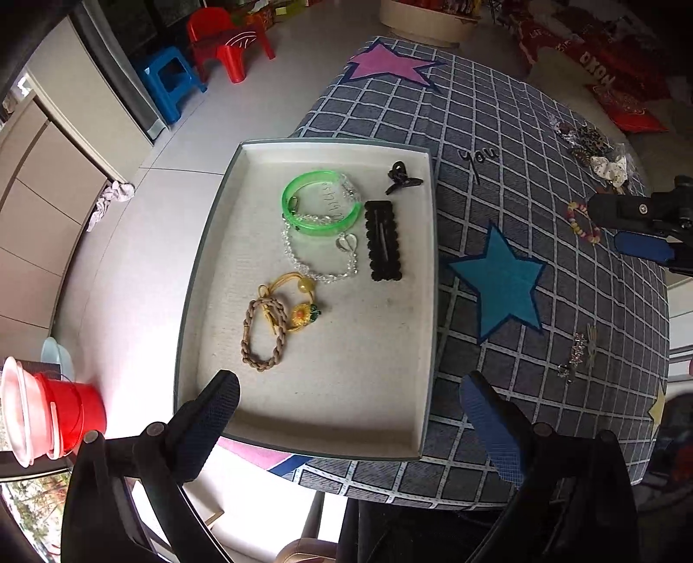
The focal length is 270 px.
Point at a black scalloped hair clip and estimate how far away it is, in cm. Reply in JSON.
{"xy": [383, 243], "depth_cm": 23.9}
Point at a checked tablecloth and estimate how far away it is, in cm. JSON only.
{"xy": [498, 129], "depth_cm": 29.8}
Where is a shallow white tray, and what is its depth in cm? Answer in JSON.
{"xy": [346, 373], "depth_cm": 21.5}
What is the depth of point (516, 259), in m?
0.247
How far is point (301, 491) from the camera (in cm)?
67.7
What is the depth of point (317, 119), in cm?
29.1
